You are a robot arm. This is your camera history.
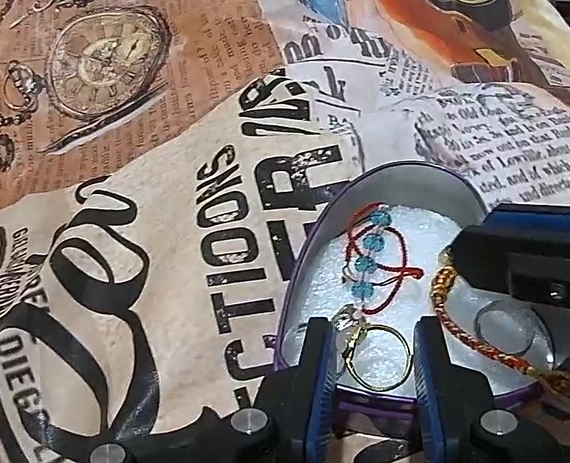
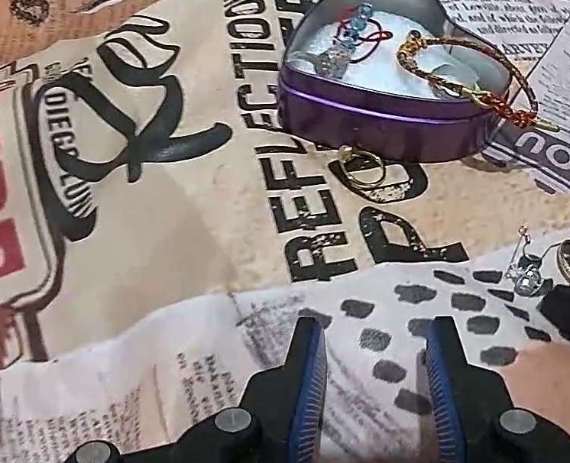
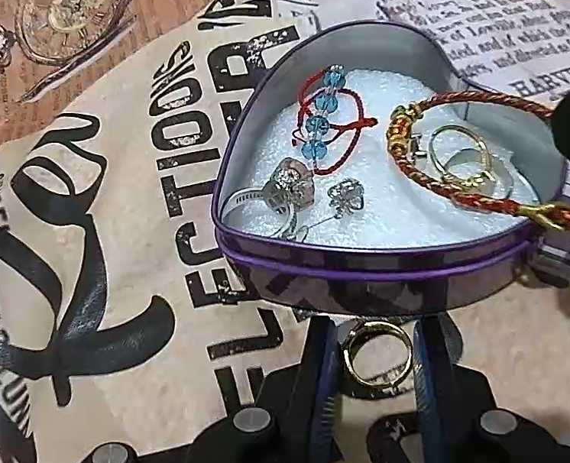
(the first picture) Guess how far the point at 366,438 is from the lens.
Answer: 142 millimetres
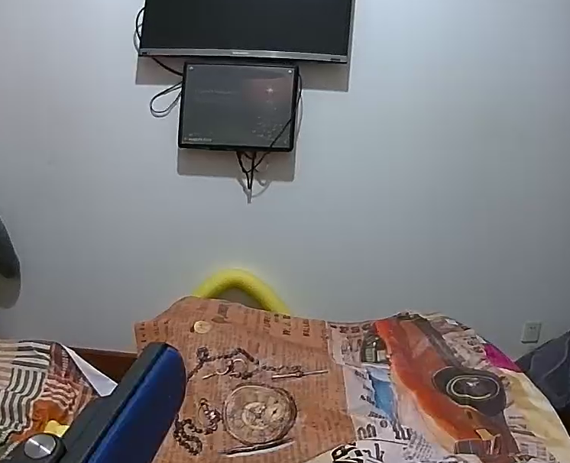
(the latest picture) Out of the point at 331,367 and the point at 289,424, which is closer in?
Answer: the point at 289,424
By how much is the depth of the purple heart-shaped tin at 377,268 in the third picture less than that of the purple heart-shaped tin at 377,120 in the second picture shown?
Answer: 65 millimetres
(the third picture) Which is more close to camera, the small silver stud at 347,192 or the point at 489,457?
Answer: the point at 489,457
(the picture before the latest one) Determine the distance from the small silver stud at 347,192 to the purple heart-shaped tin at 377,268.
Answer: 26 millimetres
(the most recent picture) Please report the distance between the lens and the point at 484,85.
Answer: 1564 millimetres
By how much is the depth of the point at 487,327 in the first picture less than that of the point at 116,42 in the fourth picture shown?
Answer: 1385 millimetres
